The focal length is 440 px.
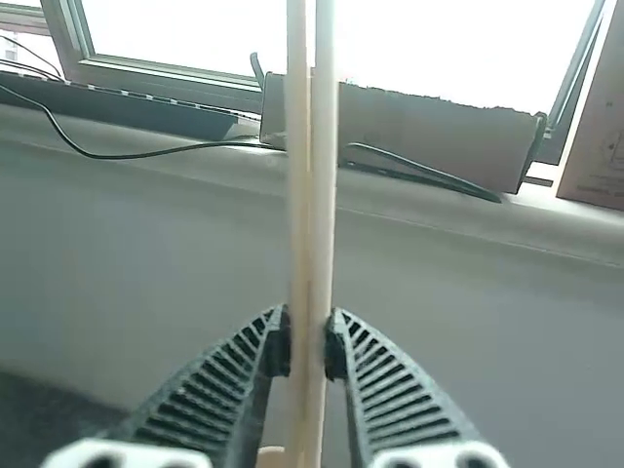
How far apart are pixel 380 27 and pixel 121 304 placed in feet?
1.596

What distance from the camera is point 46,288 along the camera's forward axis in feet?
1.371

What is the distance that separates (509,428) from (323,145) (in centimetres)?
32.2

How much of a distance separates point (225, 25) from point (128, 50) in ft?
0.646

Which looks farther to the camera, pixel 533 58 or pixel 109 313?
pixel 533 58

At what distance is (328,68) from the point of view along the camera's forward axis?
10.7cm

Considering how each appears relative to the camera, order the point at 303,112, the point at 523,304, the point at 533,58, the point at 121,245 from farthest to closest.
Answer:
the point at 533,58
the point at 121,245
the point at 523,304
the point at 303,112

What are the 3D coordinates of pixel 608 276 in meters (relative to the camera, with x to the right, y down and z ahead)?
(0.190, 0.028, 0.294)

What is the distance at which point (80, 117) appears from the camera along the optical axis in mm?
335

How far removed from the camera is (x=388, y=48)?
0.626 metres

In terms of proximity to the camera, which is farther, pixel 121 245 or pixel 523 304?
pixel 121 245

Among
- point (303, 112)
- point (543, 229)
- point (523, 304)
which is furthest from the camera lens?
point (523, 304)

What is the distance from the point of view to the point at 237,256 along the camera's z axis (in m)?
0.359

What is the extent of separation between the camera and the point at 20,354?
0.448 metres

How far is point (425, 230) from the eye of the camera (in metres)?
0.318

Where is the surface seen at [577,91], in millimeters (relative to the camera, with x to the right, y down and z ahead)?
(335, -189, 581)

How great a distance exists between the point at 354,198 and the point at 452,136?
74mm

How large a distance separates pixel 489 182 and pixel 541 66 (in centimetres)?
41.3

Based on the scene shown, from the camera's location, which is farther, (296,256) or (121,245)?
(121,245)

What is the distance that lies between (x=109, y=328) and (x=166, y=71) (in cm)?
47.6

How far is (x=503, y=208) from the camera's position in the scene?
276 millimetres

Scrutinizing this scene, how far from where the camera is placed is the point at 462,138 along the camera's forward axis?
27.3cm

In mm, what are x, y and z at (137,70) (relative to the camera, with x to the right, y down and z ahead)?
(-304, -269, 724)
